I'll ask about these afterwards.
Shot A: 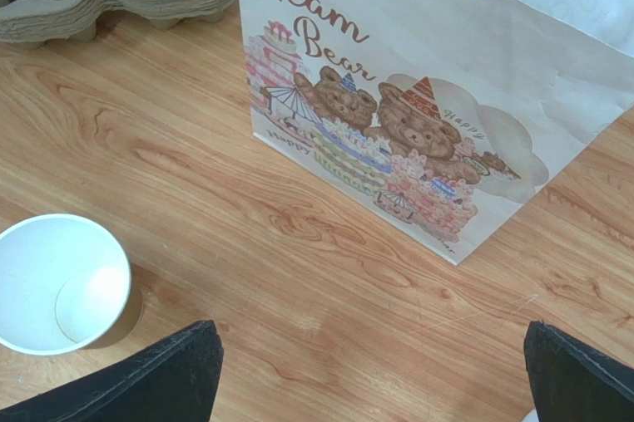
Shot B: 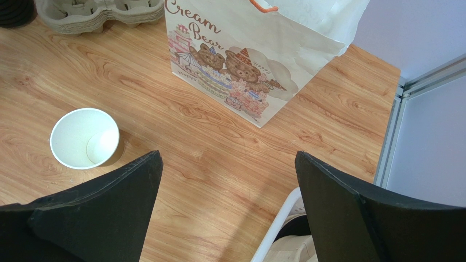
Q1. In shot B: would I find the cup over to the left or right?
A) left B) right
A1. A

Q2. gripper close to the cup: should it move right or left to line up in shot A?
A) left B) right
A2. A

